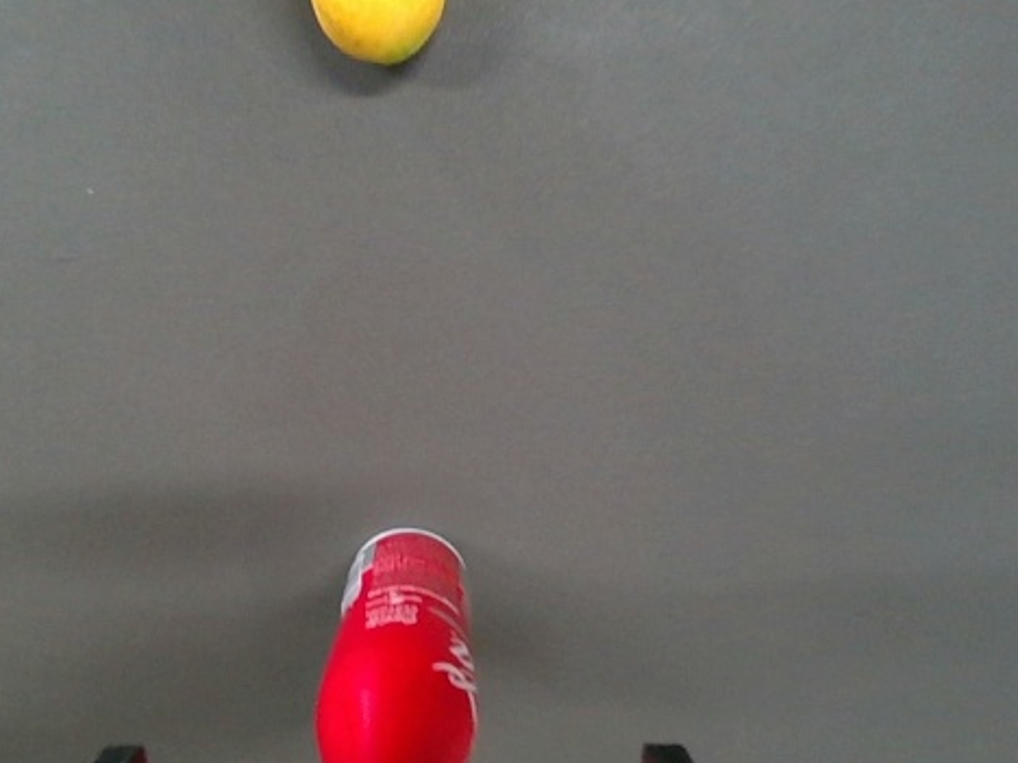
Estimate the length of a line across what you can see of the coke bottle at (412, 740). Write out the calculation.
Physical span ≈ 4.3 cm
Edges: (316, 740), (475, 740)
Apparent span = 475 - 316 = 159 px
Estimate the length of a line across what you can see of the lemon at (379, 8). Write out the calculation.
Physical span ≈ 4.4 cm
Edges: (312, 8), (444, 8)
Apparent span = 444 - 312 = 132 px
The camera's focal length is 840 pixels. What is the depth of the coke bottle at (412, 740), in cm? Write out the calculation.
Distance from the camera = focal length × physical span / apparent span = 840 × 4.3 / 159 = 22.7 cm
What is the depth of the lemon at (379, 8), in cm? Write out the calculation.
Distance from the camera = focal length × physical span / apparent span = 840 × 4.4 / 132 = 28.0 cm
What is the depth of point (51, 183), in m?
0.315
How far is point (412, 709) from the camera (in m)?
0.220
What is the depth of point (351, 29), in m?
0.277
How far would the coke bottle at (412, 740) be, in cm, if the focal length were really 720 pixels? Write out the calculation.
Distance from the camera = focal length × physical span / apparent span = 720 × 4.3 / 159 = 19.5 cm
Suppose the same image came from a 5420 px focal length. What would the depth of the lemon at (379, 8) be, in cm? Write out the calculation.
Distance from the camera = focal length × physical span / apparent span = 5420 × 4.4 / 132 = 180.7 cm
